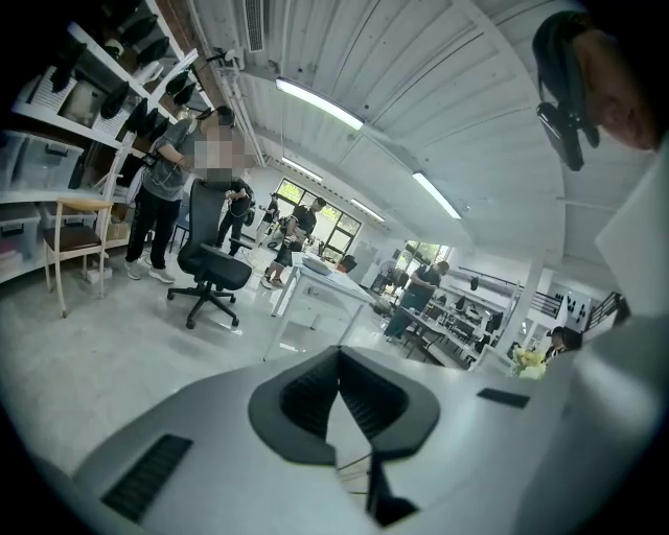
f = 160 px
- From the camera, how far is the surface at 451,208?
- 83.1 inches
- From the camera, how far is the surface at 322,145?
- 112.2 inches
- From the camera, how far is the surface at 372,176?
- 124.8 inches
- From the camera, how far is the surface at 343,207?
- 199.9 inches
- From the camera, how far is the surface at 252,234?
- 198.8 inches
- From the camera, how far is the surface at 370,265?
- 212.6 inches
